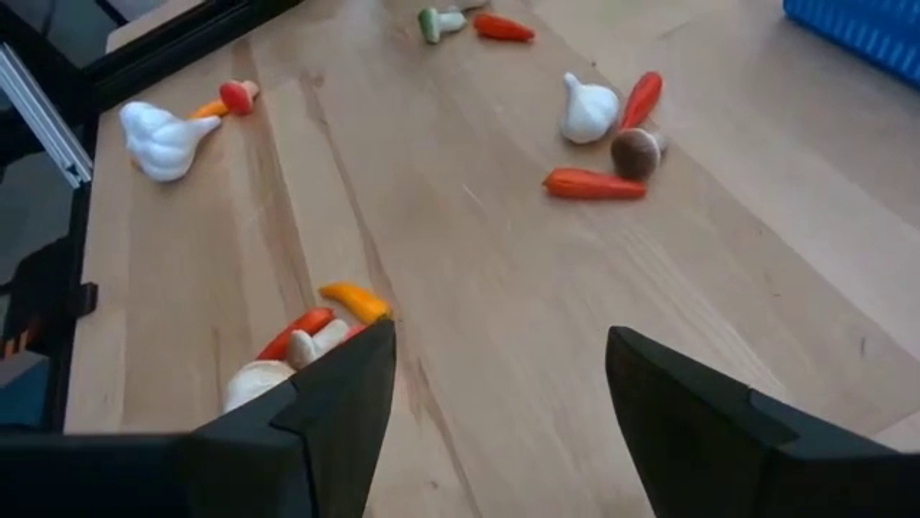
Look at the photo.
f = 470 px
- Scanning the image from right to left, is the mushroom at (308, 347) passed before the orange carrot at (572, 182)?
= no
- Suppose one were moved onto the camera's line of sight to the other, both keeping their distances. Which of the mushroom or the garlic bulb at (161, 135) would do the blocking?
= the mushroom
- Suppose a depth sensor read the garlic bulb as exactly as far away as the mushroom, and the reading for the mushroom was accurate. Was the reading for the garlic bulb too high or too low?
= too low
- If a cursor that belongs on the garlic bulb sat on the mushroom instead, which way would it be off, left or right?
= right
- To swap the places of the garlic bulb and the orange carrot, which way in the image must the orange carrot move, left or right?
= left
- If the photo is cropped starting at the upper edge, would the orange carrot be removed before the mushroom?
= yes
